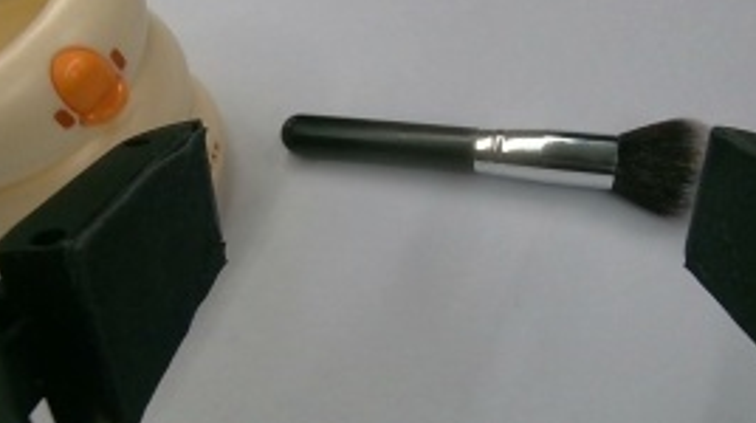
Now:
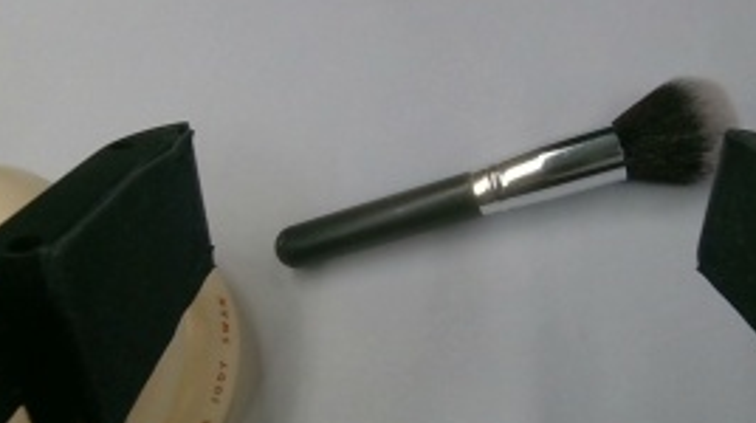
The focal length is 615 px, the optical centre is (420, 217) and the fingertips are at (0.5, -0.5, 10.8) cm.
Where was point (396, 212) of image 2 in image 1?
[400, 137]
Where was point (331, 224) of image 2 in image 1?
[338, 124]
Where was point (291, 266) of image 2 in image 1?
[290, 148]
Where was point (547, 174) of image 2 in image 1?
[544, 156]
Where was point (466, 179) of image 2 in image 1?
[472, 132]
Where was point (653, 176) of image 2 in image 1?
[634, 194]
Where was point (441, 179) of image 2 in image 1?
[449, 124]
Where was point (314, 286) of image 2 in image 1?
[300, 173]
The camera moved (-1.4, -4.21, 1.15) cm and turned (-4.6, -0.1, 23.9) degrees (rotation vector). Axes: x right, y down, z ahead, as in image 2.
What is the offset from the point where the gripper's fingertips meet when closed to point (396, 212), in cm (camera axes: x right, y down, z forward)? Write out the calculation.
In image 1: (400, 137)
Lens distortion: small
Corrected for the turn = (400, 137) rotated by (4.6, 0.1, -23.9) degrees = (359, 103)
Disparity in y = 103 - 212 = -109 px
Pixels from centre = 103 - 217 = -114 px
Depth = (focal length × move down - pixels from centre × move ahead) / disparity = (615 × (-4.21) - (-114) × 1.15) / (-109) = (-2589.15 - (-131.1)) / (-109) = -2458.05 / (-109) = 22.6 cm
Right of the camera = (x - centre x) × depth / focal length = (396 - 420) × 22.6 / 615 = -0.9 cm
Down from the camera = (y - centre y) × depth / focal length = (212 - 217) × 22.6 / 615 = -0.2 cm
From the fingertips = (right, down, depth) - fingertips = (-0.9, -0.2, 22.6) - (0.5, -0.5, 10.8) = (-1.4, 0.3, 11.8) cm
Is that point where the fingertips would close? no
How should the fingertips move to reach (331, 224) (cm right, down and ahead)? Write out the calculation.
In image 1: (338, 124)
Lens distortion: small
Corrected for the turn = (338, 124) rotated by (4.6, 0.1, -23.9) degrees = (297, 116)
Disparity in y = 116 - 224 = -108 px
Pixels from centre = 116 - 217 = -101 px
Depth = (focal length × move down - pixels from centre × move ahead) / disparity = (615 × (-4.21) - (-101) × 1.15) / (-108) = (-2589.15 - (-116.15)) / (-108) = -2473 / (-108) = 22.9 cm
Right of the camera = (x - centre x) × depth / focal length = (331 - 420) × 22.9 / 615 = -3.3 cm
Down from the camera = (y - centre y) × depth / focal length = (224 - 217) × 22.9 / 615 = 0.3 cm
From the fingertips = (right, down, depth) - fingertips = (-3.3, 0.3, 22.9) - (0.5, -0.5, 10.8) = (-3.8, 0.8, 12.1) cm
Is that point where the fingertips would close? no
